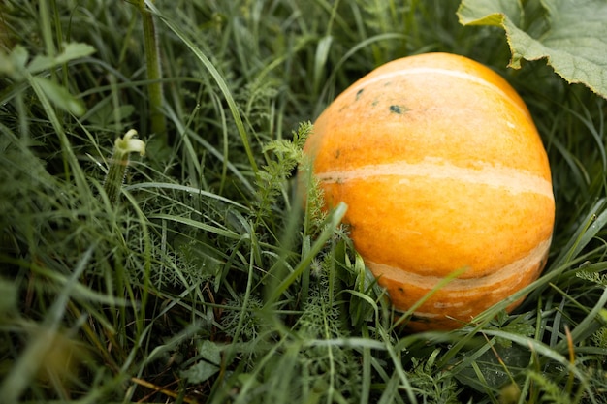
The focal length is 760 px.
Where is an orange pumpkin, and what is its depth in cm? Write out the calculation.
Location: (438, 183)
Edge pixels: (384, 65), (508, 309)
Apparent size = √((508 - 384)² + (309 - 65)²) = 274 px
Physical size ≈ 23.2 cm
Depth = focal length · physical size / apparent size = 760 · 23.2 / 274 = 64.4 cm
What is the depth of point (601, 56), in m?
0.702
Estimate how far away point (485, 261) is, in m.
0.630
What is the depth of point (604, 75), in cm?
68.8
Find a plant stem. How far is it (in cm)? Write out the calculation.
Location: (121, 163)
Edge pixels: (110, 202), (134, 130)
Apparent size = √((134 - 110)² + (202 - 130)²) = 76 px
Physical size ≈ 5.9 cm
Depth = focal length · physical size / apparent size = 760 · 5.9 / 76 = 59.0 cm
